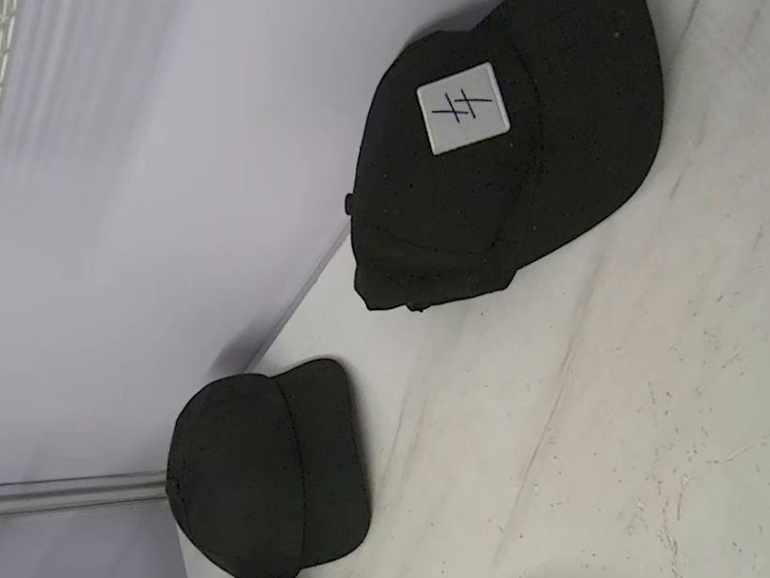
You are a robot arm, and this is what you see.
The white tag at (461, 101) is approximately 5.1 cm in width.
